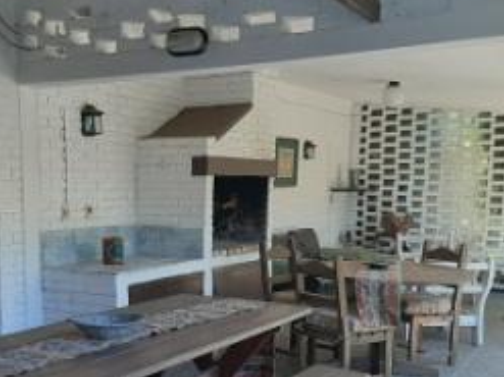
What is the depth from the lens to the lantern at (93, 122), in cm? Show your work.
Edges: (91, 103), (91, 137)
Actual span across the view ≈ 25.2 cm
Span in pixels = 137 − 103 = 34 px
Focal length ≈ 690 px
Distance = focal length × actual span / span in pixels = 690 × 25.2 / 34 = 511.4 cm
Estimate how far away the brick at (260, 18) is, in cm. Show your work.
Edges: (243, 20), (277, 16)
Actual span across the view ≈ 18.0 cm
Span in pixels = √((277 − 243)² + (20 − 16)²) = 34 px
Distance = focal length × actual span / span in pixels = 690 × 18.0 / 34 = 365.3 cm
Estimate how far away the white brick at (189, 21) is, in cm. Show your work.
Edges: (176, 20), (206, 20)
Actual span across the view ≈ 18.2 cm
Span in pixels = 206 − 176 = 30 px
Distance = focal length × actual span / span in pixels = 690 × 18.2 / 30 = 418.6 cm
